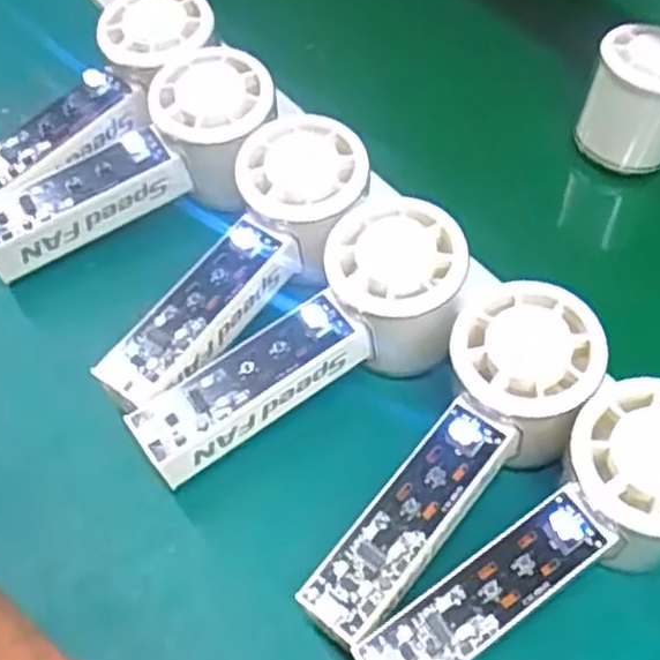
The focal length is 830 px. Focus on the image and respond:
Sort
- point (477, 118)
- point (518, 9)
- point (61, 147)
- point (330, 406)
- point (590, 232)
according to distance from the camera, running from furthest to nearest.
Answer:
point (477, 118)
point (518, 9)
point (590, 232)
point (61, 147)
point (330, 406)

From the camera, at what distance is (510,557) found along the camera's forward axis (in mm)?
283

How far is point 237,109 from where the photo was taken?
37.4 centimetres

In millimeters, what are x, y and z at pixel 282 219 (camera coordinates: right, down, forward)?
(-20, -46, 351)

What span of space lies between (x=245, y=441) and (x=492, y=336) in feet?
0.365

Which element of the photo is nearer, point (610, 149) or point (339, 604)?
point (339, 604)

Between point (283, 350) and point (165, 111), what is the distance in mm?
132

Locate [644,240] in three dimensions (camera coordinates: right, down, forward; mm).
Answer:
(203, -58, 525)

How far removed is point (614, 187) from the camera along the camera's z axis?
0.482 metres

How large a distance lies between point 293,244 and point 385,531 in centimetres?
13.1

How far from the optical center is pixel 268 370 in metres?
0.326

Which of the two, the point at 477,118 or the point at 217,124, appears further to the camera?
the point at 477,118

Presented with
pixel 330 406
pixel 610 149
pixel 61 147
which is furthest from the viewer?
pixel 610 149

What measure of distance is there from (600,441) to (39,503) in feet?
0.710

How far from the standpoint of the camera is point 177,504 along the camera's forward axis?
33.0 centimetres

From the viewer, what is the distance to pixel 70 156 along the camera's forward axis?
1.296ft

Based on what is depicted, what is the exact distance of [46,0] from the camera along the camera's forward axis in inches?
24.40

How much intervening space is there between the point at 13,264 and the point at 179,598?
16.8 cm

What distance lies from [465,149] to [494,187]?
7.4cm

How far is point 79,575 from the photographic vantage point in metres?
0.317

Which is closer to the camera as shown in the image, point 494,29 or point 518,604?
point 518,604

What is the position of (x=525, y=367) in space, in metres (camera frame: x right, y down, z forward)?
(0.072, 0.014, 0.304)

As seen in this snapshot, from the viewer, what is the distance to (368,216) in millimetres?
339
